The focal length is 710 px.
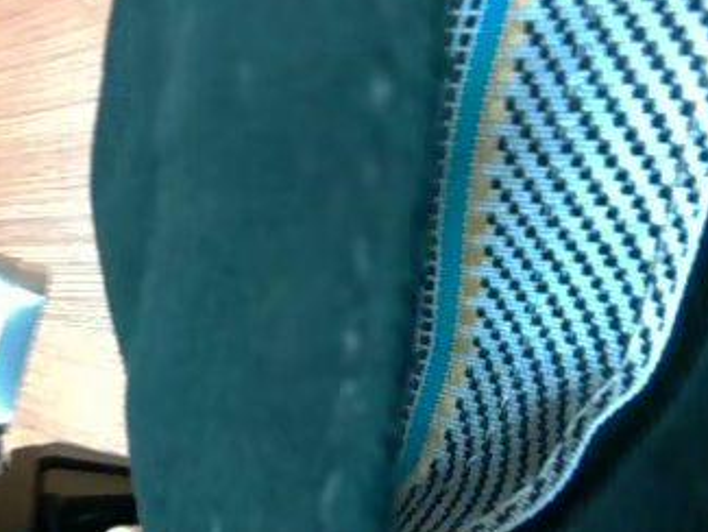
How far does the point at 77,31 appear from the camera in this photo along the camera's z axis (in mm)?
332

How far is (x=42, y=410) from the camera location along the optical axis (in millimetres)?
298

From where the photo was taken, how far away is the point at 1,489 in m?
0.18

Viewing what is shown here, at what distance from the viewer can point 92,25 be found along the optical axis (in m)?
0.33

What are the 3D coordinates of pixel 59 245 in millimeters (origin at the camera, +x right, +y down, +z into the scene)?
(-135, -10, 311)

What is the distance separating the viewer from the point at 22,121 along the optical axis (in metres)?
0.34

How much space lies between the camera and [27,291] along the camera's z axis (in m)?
0.17

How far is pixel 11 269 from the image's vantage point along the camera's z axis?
0.552ft

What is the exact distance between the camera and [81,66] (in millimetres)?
325

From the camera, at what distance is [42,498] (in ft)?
0.57
